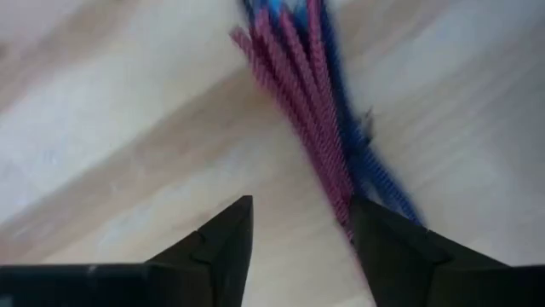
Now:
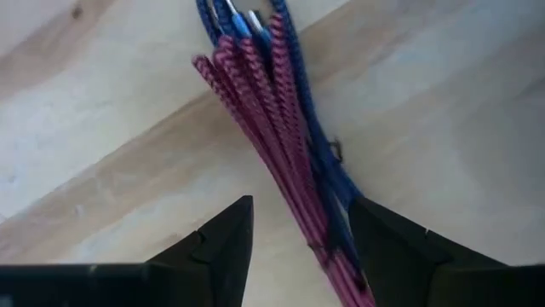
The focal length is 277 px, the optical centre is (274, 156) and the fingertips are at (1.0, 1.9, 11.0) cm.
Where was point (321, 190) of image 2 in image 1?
[351, 168]
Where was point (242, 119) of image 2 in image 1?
[280, 94]
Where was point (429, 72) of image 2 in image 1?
[463, 48]
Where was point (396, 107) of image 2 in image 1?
[429, 84]
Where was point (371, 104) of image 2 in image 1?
[405, 79]
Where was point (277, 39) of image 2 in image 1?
[313, 13]
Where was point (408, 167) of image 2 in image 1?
[438, 147]
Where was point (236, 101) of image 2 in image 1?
[275, 77]
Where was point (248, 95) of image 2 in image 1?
[286, 71]
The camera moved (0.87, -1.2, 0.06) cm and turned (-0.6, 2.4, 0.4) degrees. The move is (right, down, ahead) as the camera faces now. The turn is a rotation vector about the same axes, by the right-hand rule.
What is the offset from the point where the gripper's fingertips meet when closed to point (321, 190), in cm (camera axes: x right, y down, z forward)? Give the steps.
Match in image 1: (351, 168)
Lens distortion: small
Without the rotation = (351, 168) rotated by (0.6, -2.4, -0.4) degrees = (339, 164)
Parallax in y = 164 - 190 = -26 px
Pixels from centre = 164 - 156 = 8 px
Depth = (focal length * move down - pixels from centre * move ahead) / parallax = (277 * (-1.2) - 8 * 0.06) / (-26) = (-332.4 - 0.48) / (-26) = -332.88 / (-26) = 12.8 cm
Right of the camera = (x - centre x) * depth / focal length = (321 - 274) * 12.8 / 277 = 2.2 cm
Down from the camera = (y - centre y) * depth / focal length = (190 - 156) * 12.8 / 277 = 1.6 cm
From the fingertips = (right, down, depth) - fingertips = (2.2, 1.6, 12.8) - (1.0, 1.9, 11.0) = (1.2, -0.3, 1.8) cm
If I closed now, would that point be between the fingertips? no
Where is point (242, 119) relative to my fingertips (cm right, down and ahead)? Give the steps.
Match in image 1: (280, 94)
Lens distortion: small
Without the rotation = (280, 94) rotated by (0.6, -2.4, -0.4) degrees = (268, 91)
Parallax in y = 91 - 119 = -28 px
Pixels from centre = 91 - 156 = -65 px
Depth = (focal length * move down - pixels from centre * move ahead) / parallax = (277 * (-1.2) - (-65) * 0.06) / (-28) = (-332.4 - (-3.9)) / (-28) = -328.5 / (-28) = 11.7 cm
Right of the camera = (x - centre x) * depth / focal length = (242 - 274) * 11.7 / 277 = -1.4 cm
Down from the camera = (y - centre y) * depth / focal length = (119 - 156) * 11.7 / 277 = -1.6 cm
From the fingertips = (right, down, depth) - fingertips = (-1.4, -1.6, 11.7) - (1.0, 1.9, 11.0) = (-2.4, -3.5, 0.7) cm
If I closed now, would that point be between the fingertips? no
